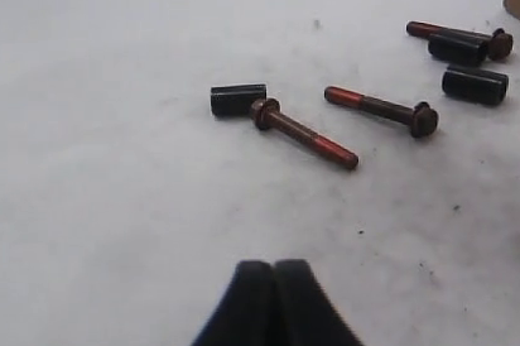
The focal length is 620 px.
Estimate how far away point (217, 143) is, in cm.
36.6
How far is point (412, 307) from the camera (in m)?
0.260
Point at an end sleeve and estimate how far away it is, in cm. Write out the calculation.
Position in the image: (239, 100)
Endpoints: (211, 102), (264, 99)
Size in the image = √((264 - 211)² + (102 - 99)²) = 53 px
True size ≈ 3.4 cm
Depth = focal length · true size / size in the image = 620 · 3.4 / 53 = 39.8 cm
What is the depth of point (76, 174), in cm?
35.5
